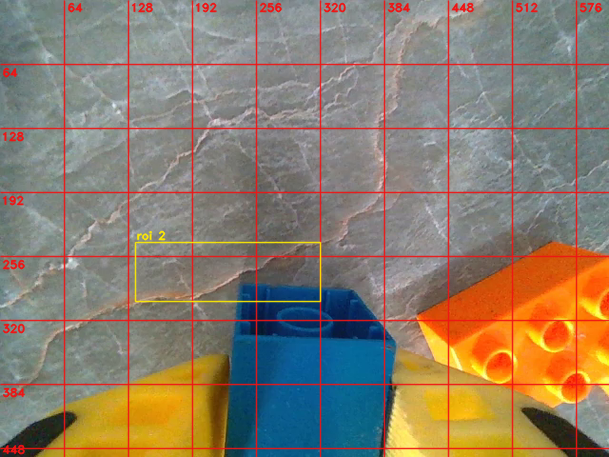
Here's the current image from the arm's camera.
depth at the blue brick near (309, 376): 71 mm
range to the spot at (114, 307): 94 mm
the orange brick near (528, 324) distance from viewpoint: 92 mm
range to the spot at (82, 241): 91 mm
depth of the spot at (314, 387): 71 mm
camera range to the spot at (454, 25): 96 mm
